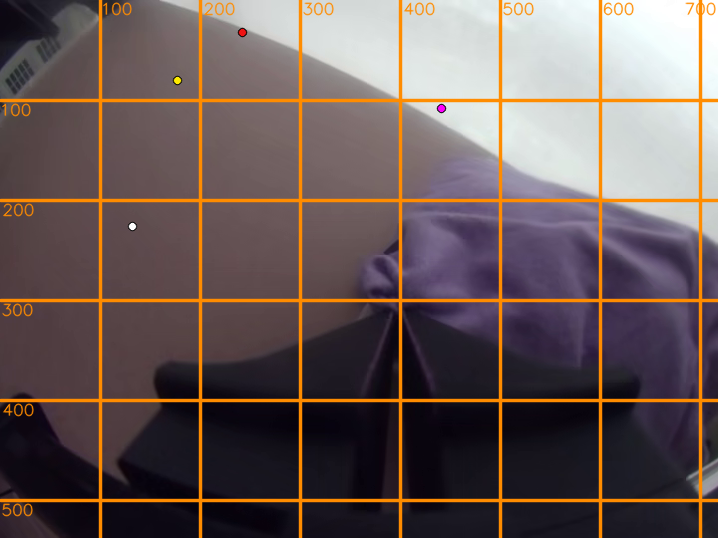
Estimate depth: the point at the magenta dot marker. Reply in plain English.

It's about 0.424 meters away.

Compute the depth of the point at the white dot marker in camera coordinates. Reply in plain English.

I'd say 0.306 meters.

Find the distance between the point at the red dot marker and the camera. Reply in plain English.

Looks like 0.408 meters.

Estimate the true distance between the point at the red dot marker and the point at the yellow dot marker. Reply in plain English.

Approximately 0.128 meters.

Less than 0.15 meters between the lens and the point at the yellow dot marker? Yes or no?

no

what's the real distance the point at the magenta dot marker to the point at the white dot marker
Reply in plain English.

I get 0.417 meters.

